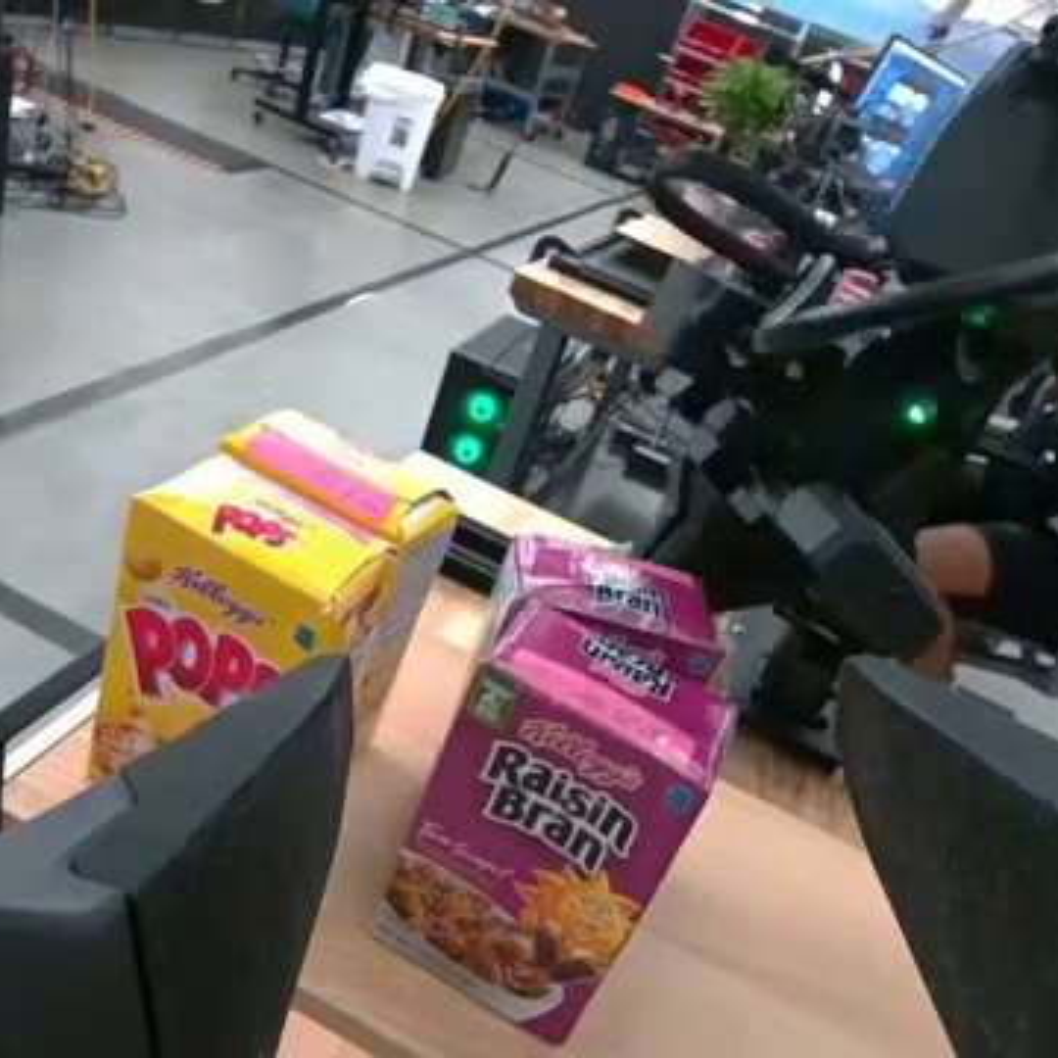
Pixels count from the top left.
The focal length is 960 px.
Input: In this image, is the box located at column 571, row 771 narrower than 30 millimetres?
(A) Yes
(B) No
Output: B
